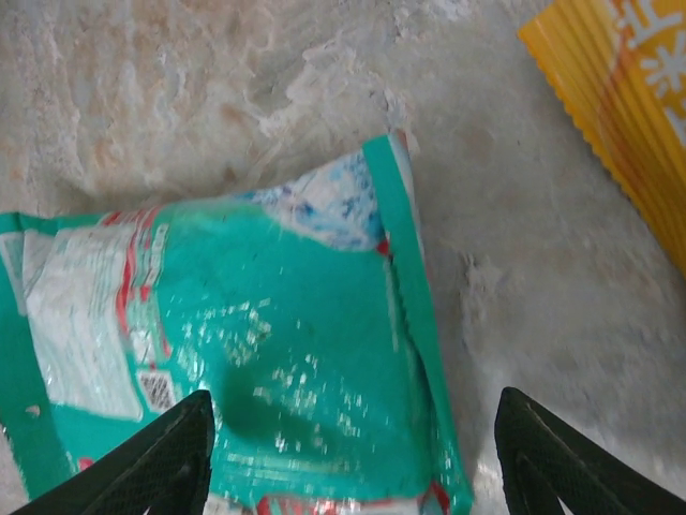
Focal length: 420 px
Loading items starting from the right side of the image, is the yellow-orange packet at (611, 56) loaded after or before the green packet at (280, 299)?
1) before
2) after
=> 1) before
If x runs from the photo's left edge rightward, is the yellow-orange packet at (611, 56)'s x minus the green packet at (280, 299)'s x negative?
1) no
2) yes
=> 1) no
